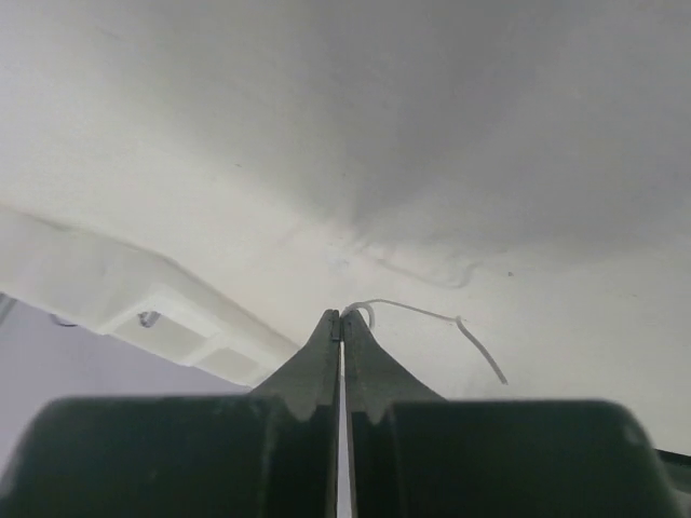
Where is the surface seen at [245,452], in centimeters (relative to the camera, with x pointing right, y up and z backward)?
(-0.7, -1.4, -3.1)

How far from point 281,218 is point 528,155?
116 mm

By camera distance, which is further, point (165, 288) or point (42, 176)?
point (165, 288)

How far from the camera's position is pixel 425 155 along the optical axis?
112 mm

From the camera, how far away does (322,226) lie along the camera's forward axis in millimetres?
179

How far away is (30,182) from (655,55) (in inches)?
14.56

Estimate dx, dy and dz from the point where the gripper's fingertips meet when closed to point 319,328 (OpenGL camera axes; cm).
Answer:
(-0.6, -0.1, 2.9)

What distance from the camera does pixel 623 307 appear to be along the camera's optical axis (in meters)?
0.14

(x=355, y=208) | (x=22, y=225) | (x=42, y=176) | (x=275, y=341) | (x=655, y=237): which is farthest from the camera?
(x=275, y=341)

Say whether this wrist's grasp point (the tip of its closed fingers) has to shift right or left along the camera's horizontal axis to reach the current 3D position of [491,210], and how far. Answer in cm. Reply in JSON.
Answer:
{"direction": "right", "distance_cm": 4.4}

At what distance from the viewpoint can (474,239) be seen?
13.9cm

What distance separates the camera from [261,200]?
17.9 centimetres

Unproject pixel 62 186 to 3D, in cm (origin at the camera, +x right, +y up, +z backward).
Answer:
(-19.2, 5.2, -28.4)

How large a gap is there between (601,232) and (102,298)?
370 millimetres

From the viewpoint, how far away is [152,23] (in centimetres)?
10.6

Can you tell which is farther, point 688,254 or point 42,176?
point 42,176

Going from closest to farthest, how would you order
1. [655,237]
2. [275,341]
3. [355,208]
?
[655,237] → [355,208] → [275,341]

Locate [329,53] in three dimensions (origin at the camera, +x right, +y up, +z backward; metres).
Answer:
(-0.003, 0.047, -0.094)

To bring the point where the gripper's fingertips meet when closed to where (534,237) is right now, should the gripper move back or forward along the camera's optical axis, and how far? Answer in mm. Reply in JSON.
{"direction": "back", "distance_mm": 25}

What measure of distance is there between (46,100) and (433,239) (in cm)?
16.4

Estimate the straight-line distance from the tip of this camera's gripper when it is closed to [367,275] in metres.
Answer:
0.06

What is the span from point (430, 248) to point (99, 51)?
0.403 ft

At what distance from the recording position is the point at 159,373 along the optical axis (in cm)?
77.2

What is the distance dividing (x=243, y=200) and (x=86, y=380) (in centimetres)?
71.8

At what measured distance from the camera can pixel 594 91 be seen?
7.7 centimetres

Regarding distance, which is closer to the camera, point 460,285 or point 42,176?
point 460,285

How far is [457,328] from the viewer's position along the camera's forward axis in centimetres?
23.4
